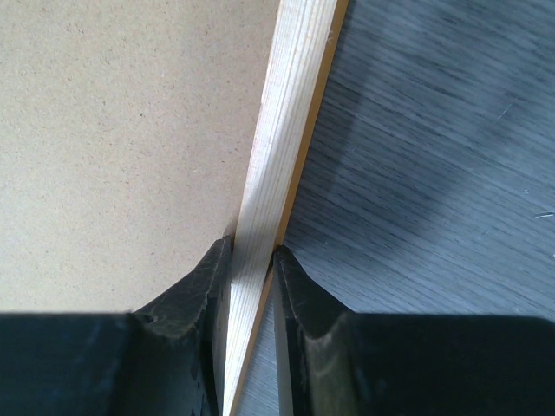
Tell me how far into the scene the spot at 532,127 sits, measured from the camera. 11.2 centimetres
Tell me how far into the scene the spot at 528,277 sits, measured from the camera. 13.2 centimetres
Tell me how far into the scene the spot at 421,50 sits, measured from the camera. 11.1 centimetres
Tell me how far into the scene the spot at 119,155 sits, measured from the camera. 15.4 centimetres
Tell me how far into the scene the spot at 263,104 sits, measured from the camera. 12.1 centimetres
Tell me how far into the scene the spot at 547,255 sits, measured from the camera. 12.7 centimetres
